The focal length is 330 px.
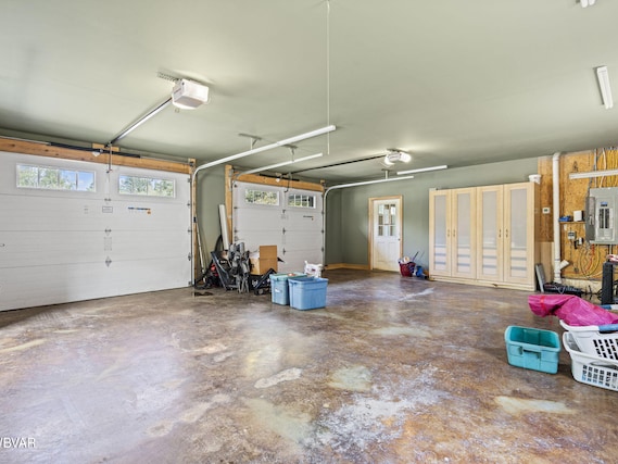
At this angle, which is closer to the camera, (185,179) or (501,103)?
(501,103)

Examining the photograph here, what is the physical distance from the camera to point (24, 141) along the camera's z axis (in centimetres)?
497

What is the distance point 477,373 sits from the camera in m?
2.85

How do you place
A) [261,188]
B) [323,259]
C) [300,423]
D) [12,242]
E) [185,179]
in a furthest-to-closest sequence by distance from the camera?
[323,259] > [261,188] > [185,179] > [12,242] > [300,423]

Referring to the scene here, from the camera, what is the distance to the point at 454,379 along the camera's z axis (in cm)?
273

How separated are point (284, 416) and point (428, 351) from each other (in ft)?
5.98

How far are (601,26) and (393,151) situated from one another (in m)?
3.97

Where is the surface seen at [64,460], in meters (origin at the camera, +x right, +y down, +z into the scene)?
(-1.30, 1.21, 1.69)

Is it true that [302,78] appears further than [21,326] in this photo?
No

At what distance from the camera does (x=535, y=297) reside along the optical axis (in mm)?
2901

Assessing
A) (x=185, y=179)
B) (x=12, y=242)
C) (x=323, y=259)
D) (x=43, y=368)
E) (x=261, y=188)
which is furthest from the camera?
(x=323, y=259)

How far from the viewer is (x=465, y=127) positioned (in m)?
5.11

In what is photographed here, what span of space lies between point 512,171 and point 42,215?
9226mm

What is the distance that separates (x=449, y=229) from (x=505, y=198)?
135cm

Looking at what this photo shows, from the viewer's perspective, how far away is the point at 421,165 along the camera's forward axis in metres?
8.02

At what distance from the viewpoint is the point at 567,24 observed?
2.57m

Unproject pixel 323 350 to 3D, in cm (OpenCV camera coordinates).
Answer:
(14, 119, 332)

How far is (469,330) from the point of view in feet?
13.3

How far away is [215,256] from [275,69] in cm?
441

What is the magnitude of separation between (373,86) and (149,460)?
372 cm

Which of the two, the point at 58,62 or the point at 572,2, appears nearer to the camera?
the point at 572,2

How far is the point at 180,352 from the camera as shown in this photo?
3.22 m

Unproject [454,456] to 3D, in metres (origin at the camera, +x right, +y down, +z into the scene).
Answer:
(0.77, 1.19, 1.78)
